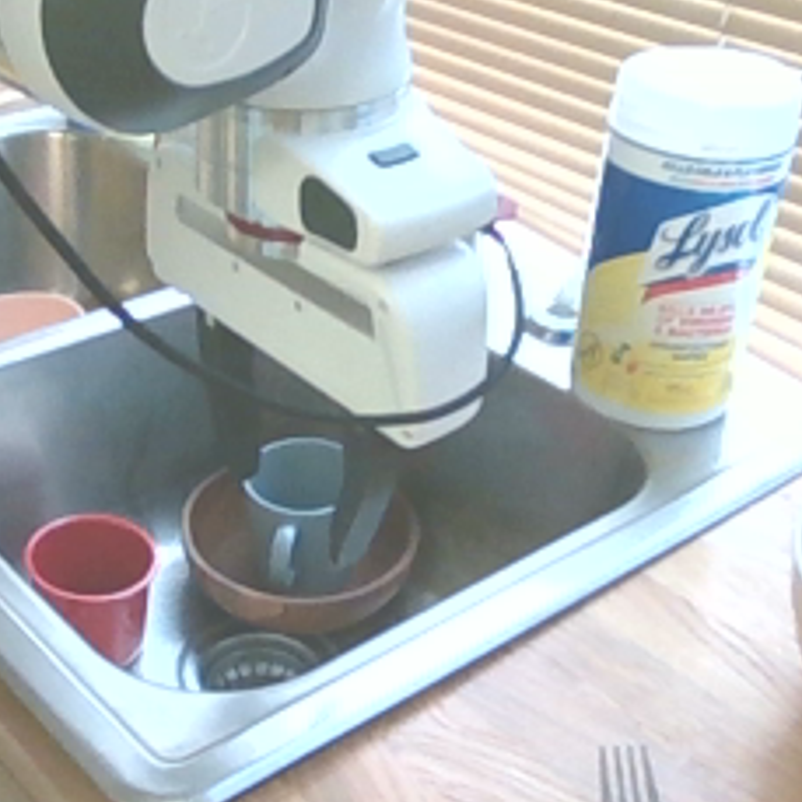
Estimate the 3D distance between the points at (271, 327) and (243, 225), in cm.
5.2
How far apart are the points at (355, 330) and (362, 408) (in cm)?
3.4
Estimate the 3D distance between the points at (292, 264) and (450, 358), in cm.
8.6
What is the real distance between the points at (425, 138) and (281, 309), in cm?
9.7
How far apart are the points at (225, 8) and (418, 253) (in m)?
0.12
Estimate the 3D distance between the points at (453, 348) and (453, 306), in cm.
1.7
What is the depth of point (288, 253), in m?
0.57
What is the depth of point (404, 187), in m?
0.51
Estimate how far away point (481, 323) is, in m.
0.53
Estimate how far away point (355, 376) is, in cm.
56.1
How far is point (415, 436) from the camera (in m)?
0.55
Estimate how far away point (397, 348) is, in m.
0.52
